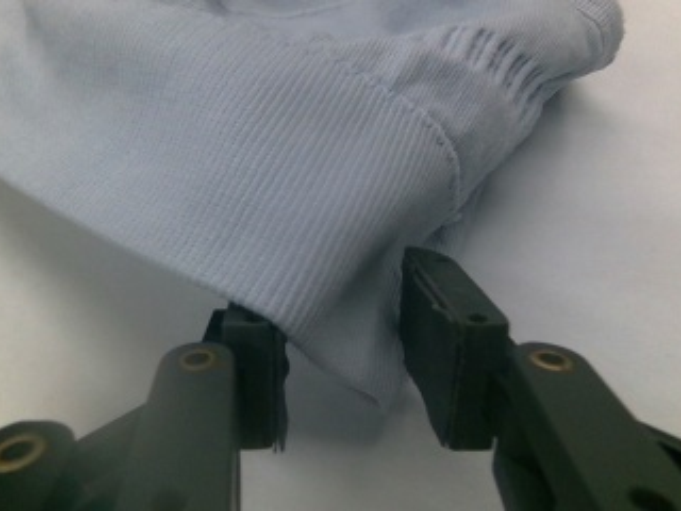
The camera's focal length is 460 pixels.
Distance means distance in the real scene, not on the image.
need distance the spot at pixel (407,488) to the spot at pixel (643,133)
They're about 15 cm apart.
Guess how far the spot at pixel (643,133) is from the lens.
Somewhere near 17 cm.
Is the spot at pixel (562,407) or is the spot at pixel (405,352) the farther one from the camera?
The spot at pixel (405,352) is deeper.
